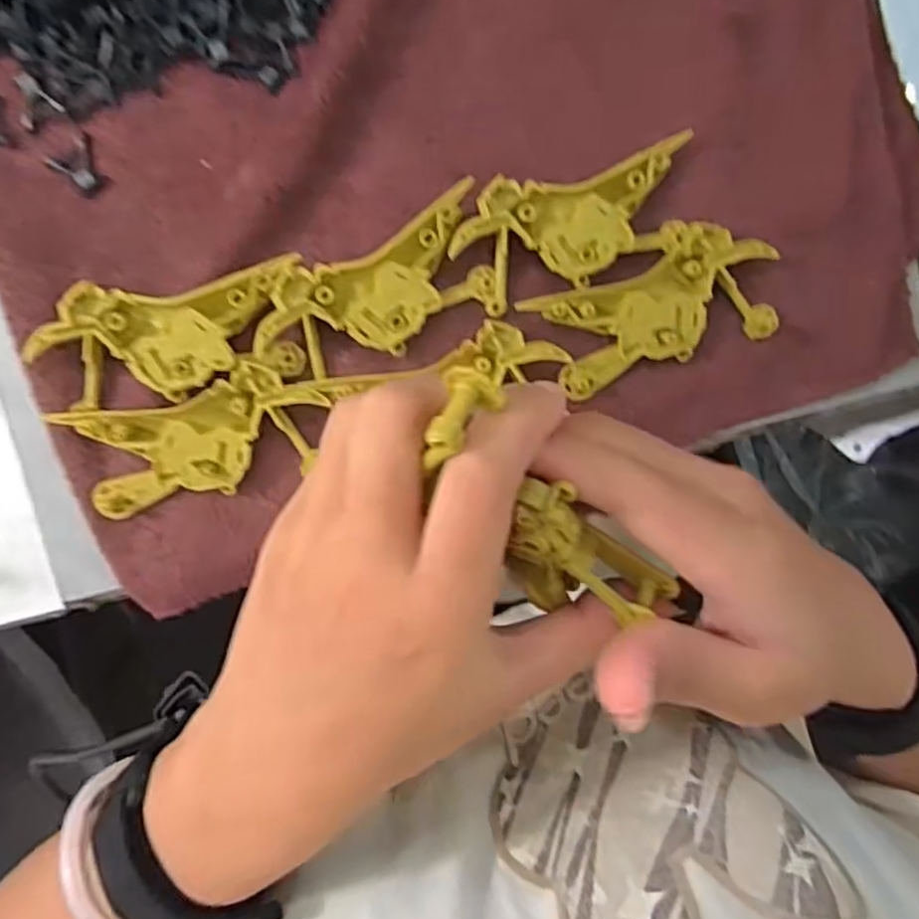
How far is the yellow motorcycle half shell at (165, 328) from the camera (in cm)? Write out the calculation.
Opposite edges: (23, 358), (308, 272)
Real span ~ 11.9 cm
Span in the image = sqrt((308 - 23)**2 + (358 - 272)**2) = 298 px
Focal length ~ 660 px
Distance = focal length * real span / span in the image = 660 * 11.9 / 298 = 26.4 cm
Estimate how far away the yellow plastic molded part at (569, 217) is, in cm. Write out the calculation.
Opposite edges: (447, 254), (691, 133)
Real span ~ 11.4 cm
Span in the image = sqrt((691 - 447)**2 + (254 - 133)**2) = 272 px
Distance = focal length * real span / span in the image = 660 * 11.4 / 272 = 27.7 cm
